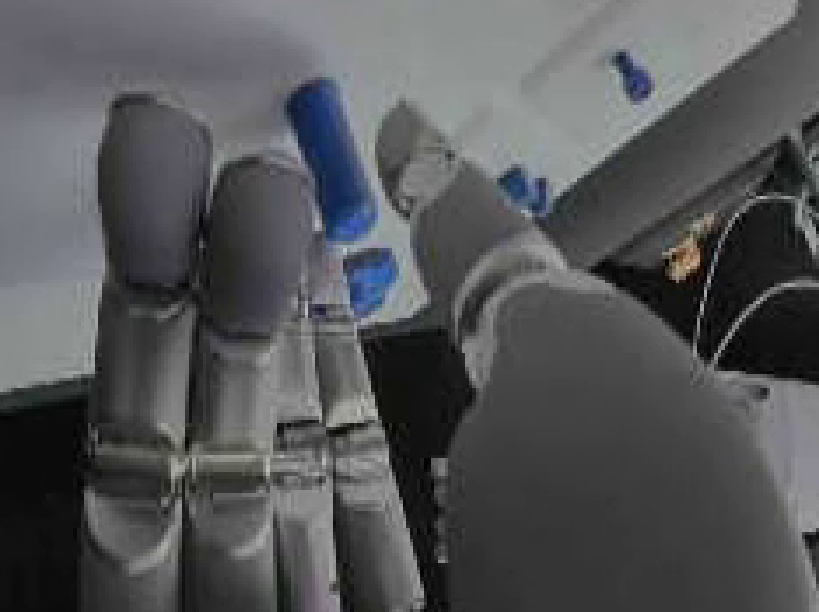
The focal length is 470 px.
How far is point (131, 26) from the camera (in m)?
0.090
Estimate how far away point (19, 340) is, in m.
0.162
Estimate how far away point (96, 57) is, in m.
0.090
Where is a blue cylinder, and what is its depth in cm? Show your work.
Pixel: (316, 117)
Endpoints: (308, 82), (356, 235)
Size in the image = sqrt((356 - 308)^2 + (235 - 82)^2) = 160 px
Actual size: about 4.1 cm
Distance from the camera = focal length * actual size / size in the image = 470 * 4.1 / 160 = 12.0 cm
